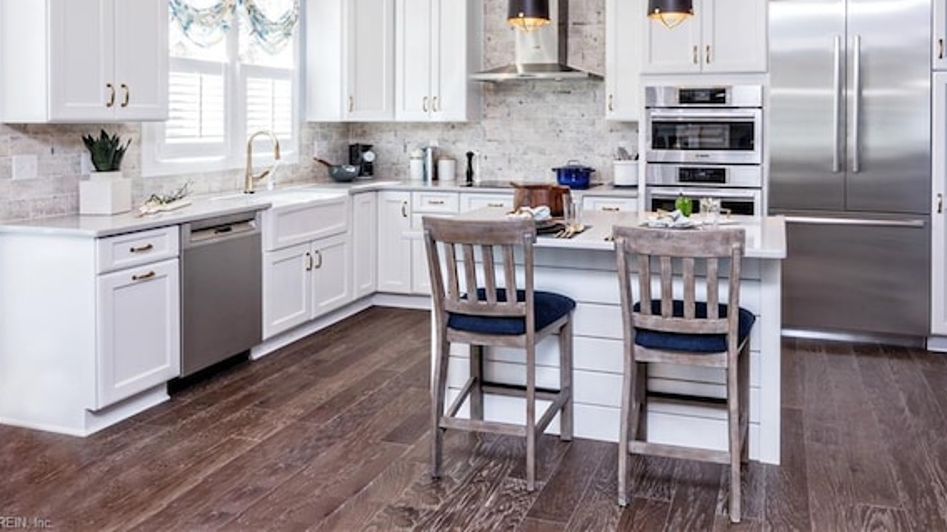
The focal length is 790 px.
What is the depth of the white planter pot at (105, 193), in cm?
387.9
